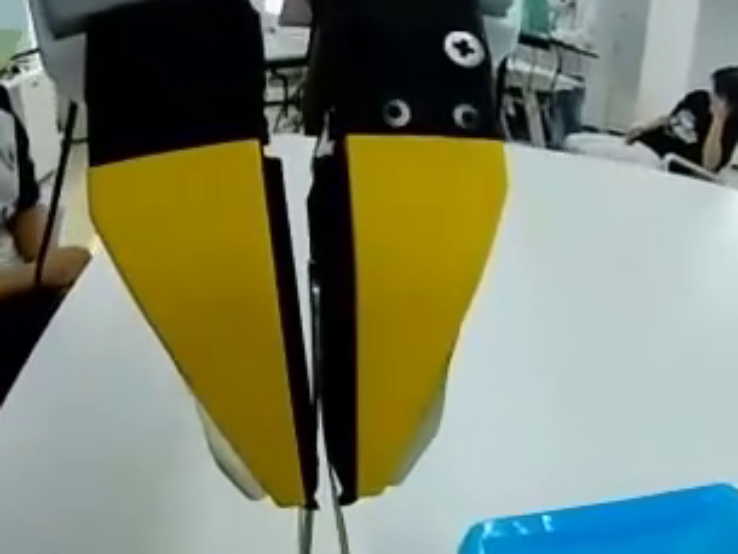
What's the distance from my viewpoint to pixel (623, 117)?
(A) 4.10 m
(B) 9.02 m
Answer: A
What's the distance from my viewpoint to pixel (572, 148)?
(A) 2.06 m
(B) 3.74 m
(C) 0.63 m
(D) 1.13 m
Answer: A
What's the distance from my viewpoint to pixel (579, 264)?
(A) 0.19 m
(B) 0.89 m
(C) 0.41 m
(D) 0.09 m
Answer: C
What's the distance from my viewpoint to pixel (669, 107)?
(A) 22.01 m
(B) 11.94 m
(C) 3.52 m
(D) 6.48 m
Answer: C
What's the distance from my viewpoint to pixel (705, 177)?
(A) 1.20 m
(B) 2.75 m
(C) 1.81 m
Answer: C
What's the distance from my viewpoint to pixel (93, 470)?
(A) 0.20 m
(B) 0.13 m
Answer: A
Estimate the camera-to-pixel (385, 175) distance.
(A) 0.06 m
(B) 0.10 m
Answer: A
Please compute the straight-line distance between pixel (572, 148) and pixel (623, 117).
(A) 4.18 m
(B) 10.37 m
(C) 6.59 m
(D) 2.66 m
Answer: D
